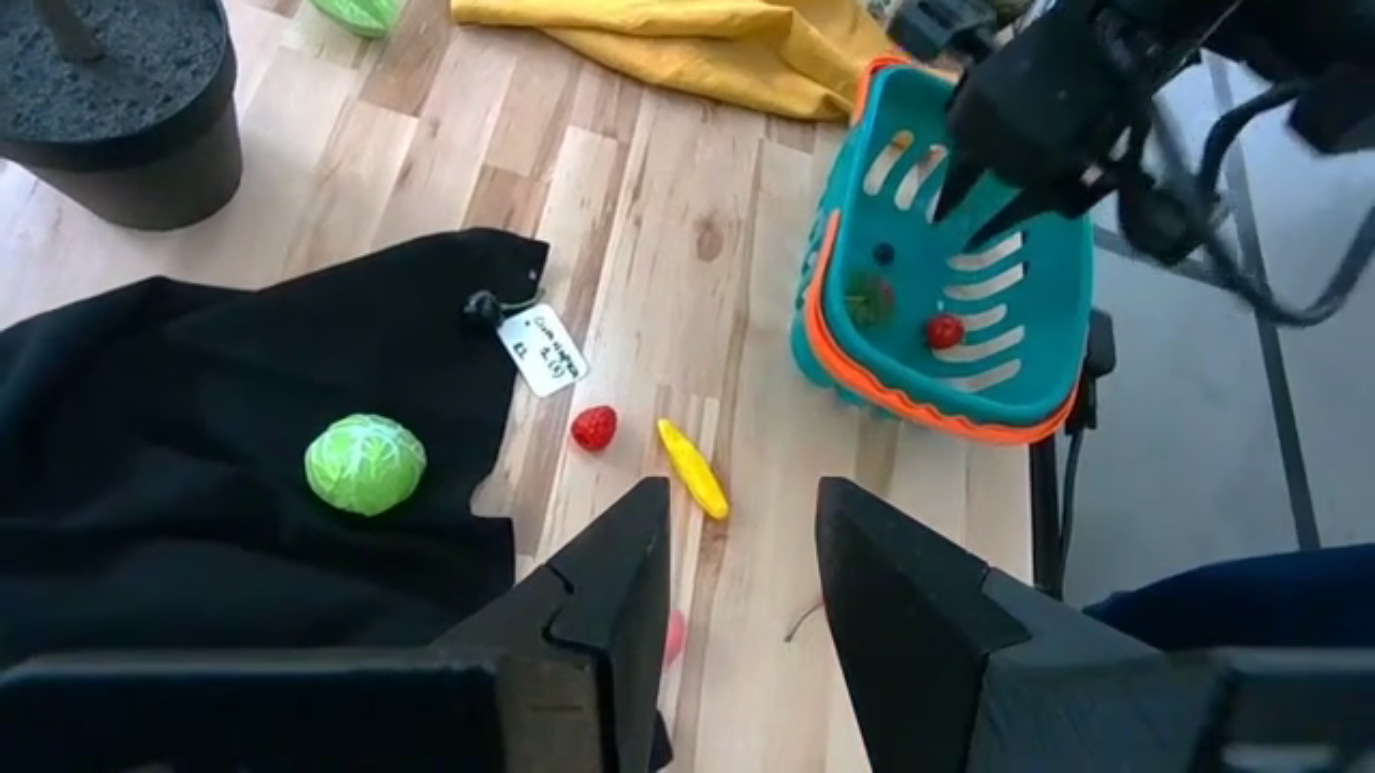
Operator: What distance separates the red strawberry @ (x=594, y=426) from the camera?
Robot: 38.7 cm
Operator: What distance separates the lime-green ball @ (x=366, y=458) from the camera?
Robot: 32.1 cm
Operator: What distance separates the white tag @ (x=531, y=333) from the camera?
Robot: 40.7 cm
Operator: What distance separates the red berry @ (x=942, y=325) from the camera?
Robot: 47.8 cm
